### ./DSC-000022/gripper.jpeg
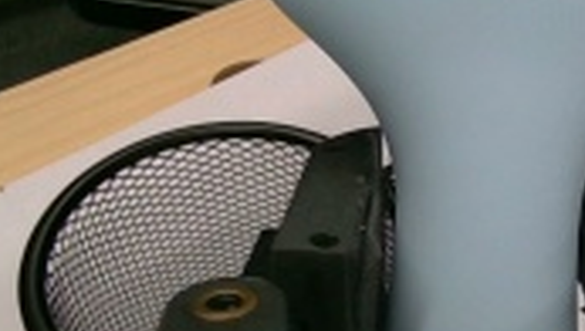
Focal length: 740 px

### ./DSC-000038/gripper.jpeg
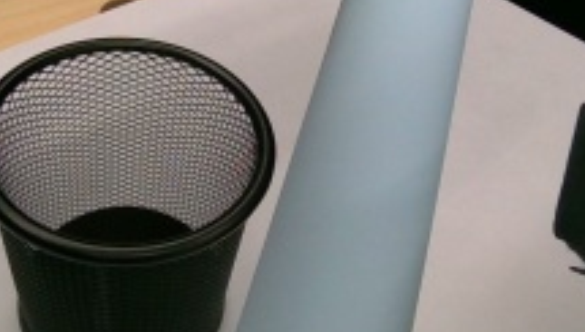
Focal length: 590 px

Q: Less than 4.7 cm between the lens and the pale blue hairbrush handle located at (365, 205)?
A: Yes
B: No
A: B
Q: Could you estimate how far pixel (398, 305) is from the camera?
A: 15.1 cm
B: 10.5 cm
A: B
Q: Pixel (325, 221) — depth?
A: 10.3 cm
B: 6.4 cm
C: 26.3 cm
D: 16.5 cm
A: A
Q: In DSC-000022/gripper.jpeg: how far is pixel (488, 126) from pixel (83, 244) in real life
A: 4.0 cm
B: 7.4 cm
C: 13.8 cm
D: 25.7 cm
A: C
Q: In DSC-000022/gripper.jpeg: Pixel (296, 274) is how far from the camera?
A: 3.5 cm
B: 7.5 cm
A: B
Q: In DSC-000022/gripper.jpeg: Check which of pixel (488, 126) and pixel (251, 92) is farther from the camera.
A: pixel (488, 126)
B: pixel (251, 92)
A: B
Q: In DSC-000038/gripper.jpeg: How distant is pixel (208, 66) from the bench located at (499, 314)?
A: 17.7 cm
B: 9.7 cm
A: A
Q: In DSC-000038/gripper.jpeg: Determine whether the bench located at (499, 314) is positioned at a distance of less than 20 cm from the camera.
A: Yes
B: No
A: B
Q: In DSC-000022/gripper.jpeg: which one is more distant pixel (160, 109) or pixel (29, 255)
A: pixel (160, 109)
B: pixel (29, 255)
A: A
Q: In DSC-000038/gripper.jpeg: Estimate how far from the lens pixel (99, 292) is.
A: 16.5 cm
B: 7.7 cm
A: A
